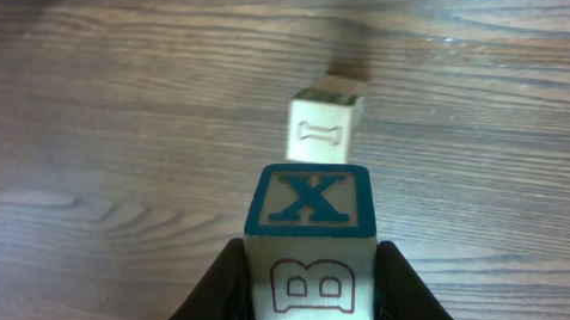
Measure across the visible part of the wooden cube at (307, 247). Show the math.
True size ≈ 2.7 cm
Endpoints: (245, 246), (374, 249)
Apparent size = √((374 - 245)² + (249 - 246)²) = 129 px
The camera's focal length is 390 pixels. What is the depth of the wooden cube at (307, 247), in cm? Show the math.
Distance = focal length · true size / apparent size = 390 · 2.7 / 129 = 8.2 cm
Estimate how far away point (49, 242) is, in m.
0.357
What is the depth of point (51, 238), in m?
0.354
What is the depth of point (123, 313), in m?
0.361
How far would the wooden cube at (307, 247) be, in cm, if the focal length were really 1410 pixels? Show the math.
Distance = focal length · true size / apparent size = 1410 · 2.7 / 129 = 29.5 cm
